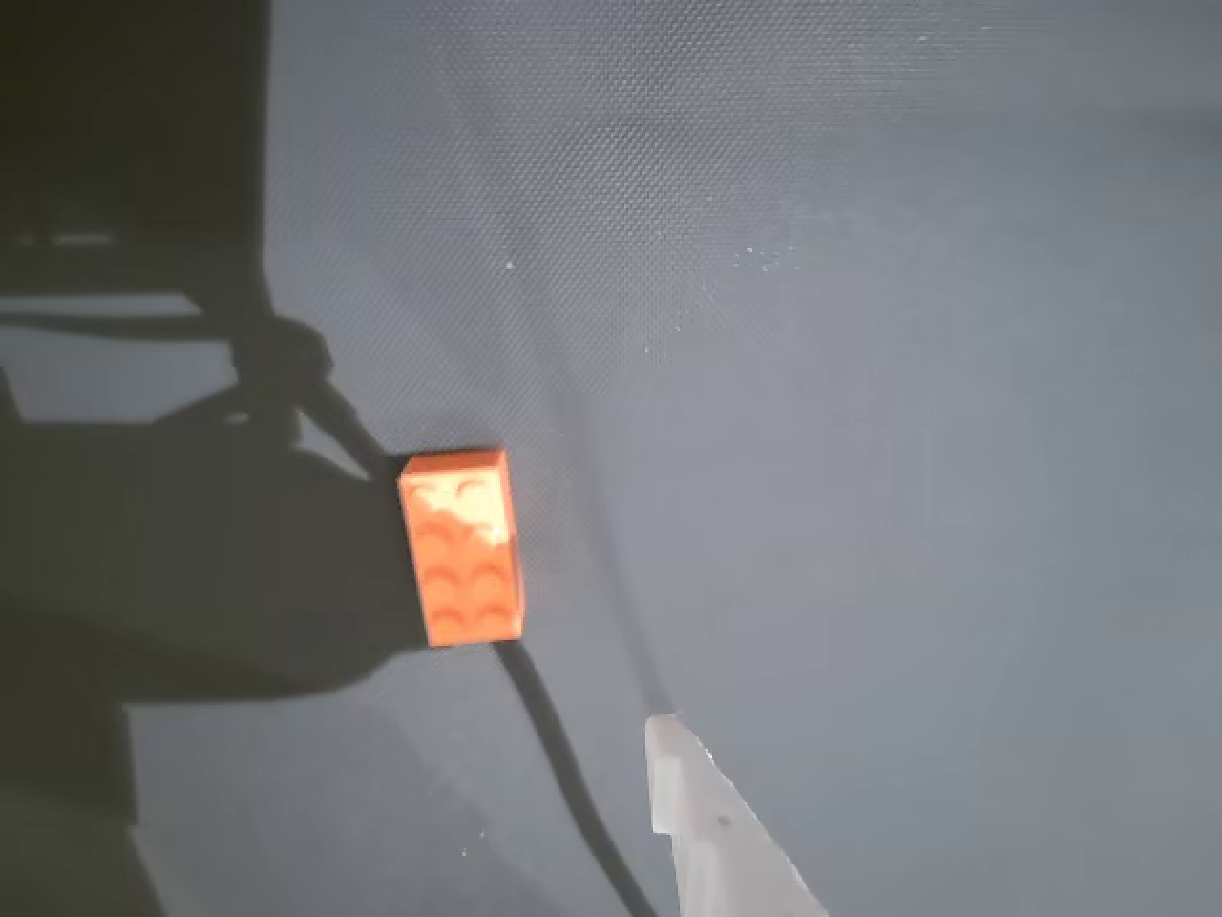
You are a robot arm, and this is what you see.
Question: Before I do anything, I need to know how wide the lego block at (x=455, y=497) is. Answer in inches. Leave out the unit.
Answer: 0.7

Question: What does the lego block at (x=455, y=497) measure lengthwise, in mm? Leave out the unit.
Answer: 35

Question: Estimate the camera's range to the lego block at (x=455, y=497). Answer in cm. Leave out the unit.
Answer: 11.3

